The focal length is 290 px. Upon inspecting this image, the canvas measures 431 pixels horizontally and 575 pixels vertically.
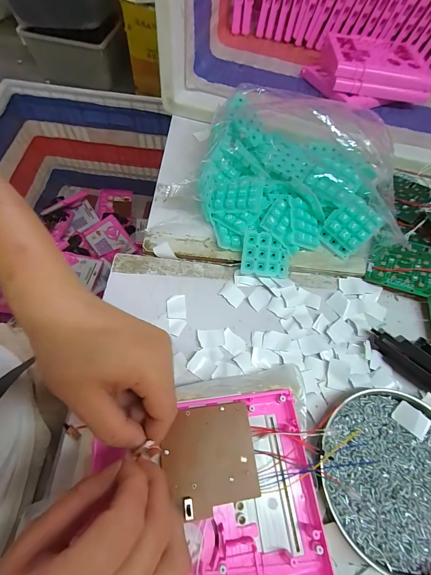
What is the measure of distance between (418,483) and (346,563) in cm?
9.1

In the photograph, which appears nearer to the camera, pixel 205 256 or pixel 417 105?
pixel 205 256

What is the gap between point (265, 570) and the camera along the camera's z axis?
7.98 inches

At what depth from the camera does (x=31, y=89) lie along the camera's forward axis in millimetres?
887

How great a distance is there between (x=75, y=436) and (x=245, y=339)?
0.599 ft

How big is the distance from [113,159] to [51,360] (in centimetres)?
110.3

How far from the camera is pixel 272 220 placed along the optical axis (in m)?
0.332

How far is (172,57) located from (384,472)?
565mm

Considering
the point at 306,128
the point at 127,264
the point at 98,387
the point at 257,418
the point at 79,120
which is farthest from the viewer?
the point at 79,120

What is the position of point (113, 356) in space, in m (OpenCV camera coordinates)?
(-0.062, 0.043, 0.176)

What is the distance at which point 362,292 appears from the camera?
34.8 centimetres

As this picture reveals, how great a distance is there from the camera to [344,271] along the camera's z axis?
356 millimetres

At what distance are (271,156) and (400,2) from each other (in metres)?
0.423

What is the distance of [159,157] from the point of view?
3.525 feet

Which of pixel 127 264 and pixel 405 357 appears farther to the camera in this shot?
pixel 127 264

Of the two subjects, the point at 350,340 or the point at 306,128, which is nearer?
the point at 350,340

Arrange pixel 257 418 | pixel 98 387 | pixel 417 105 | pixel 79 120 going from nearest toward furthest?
pixel 98 387
pixel 257 418
pixel 417 105
pixel 79 120

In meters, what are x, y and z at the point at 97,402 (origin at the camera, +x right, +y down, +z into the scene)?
(-0.072, 0.070, 0.176)

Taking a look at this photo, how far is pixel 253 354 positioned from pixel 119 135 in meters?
0.999

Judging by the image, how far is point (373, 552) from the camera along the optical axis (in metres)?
0.222

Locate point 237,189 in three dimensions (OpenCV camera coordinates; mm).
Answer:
(27, -120, 352)

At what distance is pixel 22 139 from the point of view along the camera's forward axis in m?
1.021

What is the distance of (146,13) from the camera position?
4.127 feet
